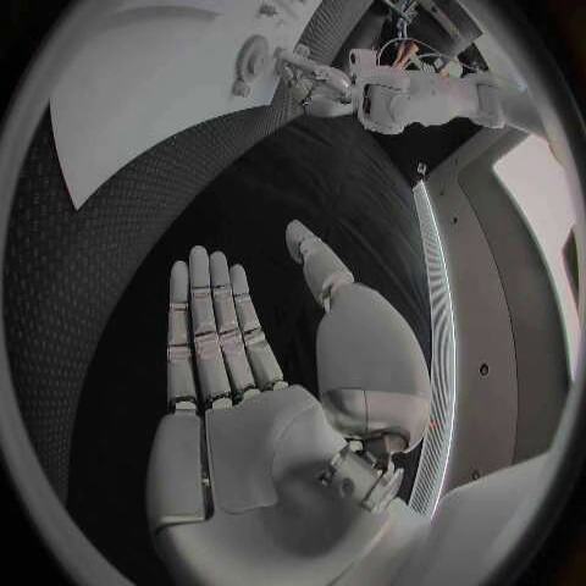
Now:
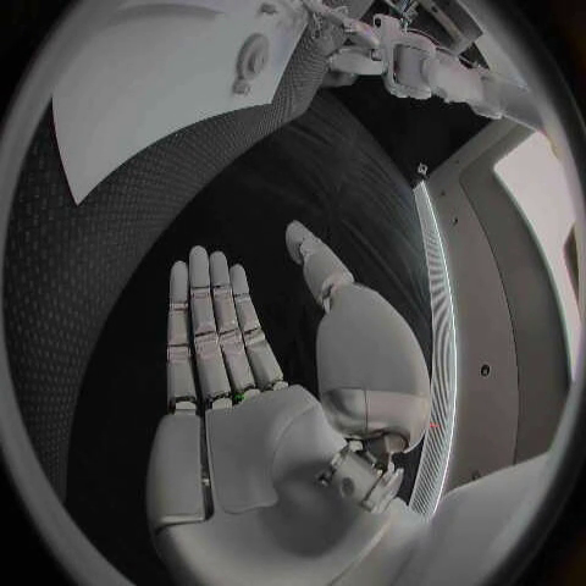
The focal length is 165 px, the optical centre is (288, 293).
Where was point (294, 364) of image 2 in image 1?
[294, 364]
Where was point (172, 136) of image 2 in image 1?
[172, 138]
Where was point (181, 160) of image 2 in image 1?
[181, 162]
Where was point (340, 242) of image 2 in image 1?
[339, 242]
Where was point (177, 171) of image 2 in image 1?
[177, 173]
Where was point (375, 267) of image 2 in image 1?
[374, 267]
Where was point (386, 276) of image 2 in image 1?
[385, 276]
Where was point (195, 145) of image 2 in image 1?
[195, 147]
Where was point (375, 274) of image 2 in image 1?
[374, 273]
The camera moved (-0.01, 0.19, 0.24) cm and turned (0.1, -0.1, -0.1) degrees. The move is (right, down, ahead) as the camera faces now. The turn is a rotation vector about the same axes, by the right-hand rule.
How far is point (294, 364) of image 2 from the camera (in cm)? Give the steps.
Same point in image 1: (294, 364)
Lens distortion: too large to triangulate
Depth ≈ 57.1 cm
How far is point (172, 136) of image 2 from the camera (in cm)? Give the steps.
Same point in image 1: (172, 138)
Lens distortion: too large to triangulate
Depth ≈ 13.1 cm
